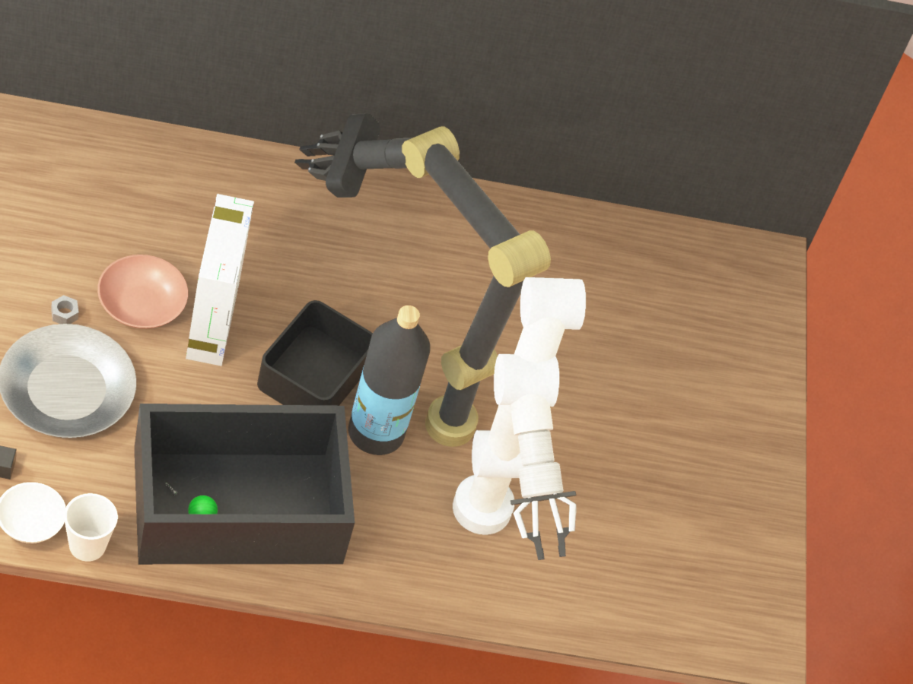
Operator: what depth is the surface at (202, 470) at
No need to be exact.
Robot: 3.7 metres or so.
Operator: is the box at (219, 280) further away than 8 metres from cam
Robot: no
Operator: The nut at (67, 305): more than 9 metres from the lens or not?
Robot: no
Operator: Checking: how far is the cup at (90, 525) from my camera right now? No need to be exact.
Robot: The cup at (90, 525) sits about 3.6 metres away.
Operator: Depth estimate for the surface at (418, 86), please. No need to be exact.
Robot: About 4.0 metres from the camera.
